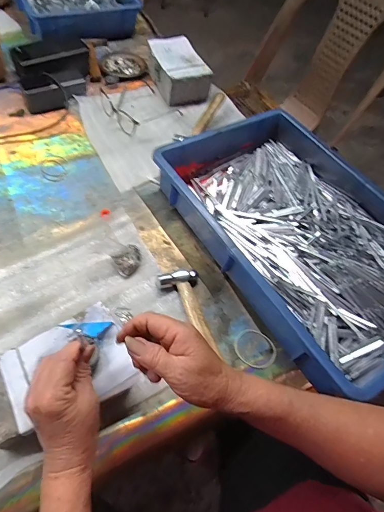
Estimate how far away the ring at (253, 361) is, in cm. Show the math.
Opposite edges: (234, 349), (276, 349)
Real size ≈ 5.8 cm
Size in the image = 276 - 234 = 42 px
Focal length ≈ 340 px
Depth = focal length * real size / size in the image = 340 * 5.8 / 42 = 47.0 cm
